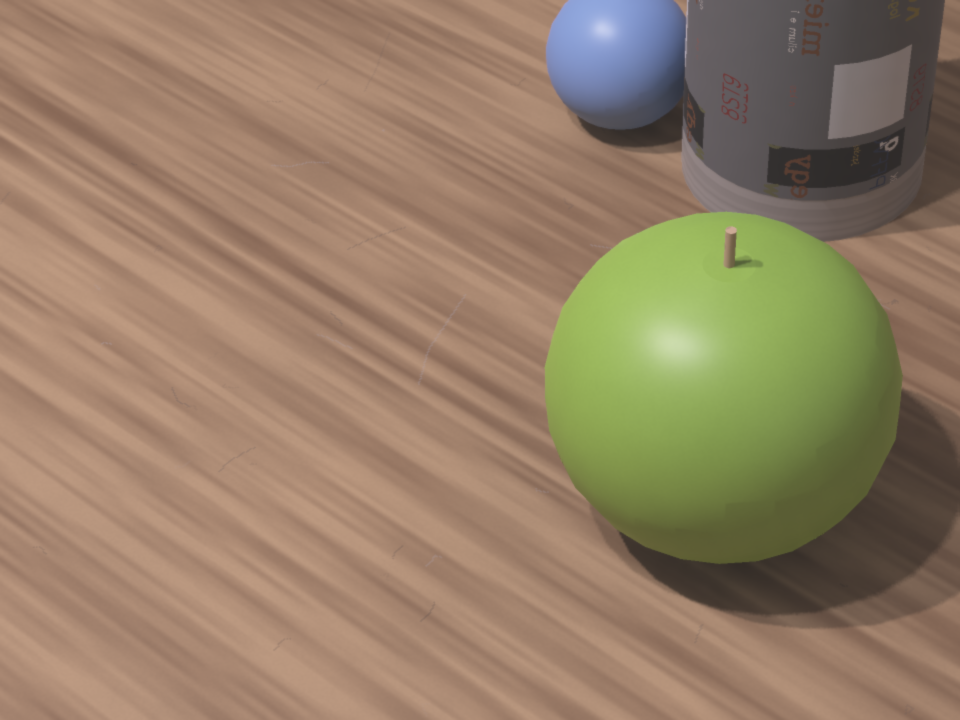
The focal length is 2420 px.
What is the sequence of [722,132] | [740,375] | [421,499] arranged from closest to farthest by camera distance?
1. [740,375]
2. [421,499]
3. [722,132]

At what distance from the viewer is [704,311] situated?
1.751 feet

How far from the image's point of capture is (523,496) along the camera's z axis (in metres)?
0.597

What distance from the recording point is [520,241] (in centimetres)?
66.7

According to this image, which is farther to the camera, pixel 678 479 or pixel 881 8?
pixel 881 8

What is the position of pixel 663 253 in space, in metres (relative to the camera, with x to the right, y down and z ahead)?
(0.042, -0.024, 0.548)

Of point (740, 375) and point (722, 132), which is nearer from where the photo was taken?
point (740, 375)

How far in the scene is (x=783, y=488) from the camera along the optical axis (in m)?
0.535

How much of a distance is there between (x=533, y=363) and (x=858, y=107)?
108 millimetres

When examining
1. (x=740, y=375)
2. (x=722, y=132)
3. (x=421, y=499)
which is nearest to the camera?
(x=740, y=375)

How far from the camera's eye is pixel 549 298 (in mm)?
649

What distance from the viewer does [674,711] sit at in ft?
1.798

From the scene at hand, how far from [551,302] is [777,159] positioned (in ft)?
0.234

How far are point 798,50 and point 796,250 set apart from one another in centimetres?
9.0

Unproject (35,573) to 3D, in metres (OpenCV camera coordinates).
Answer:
(-0.107, 0.052, 0.584)

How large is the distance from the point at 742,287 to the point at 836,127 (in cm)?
11.4

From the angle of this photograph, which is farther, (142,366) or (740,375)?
(142,366)

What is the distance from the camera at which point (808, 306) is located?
0.536m

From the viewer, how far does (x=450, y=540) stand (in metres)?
0.588

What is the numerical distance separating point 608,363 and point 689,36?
0.475ft

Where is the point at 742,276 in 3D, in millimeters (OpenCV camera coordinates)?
(59, -19, 539)

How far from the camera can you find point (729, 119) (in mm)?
645

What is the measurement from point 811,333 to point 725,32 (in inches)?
4.88
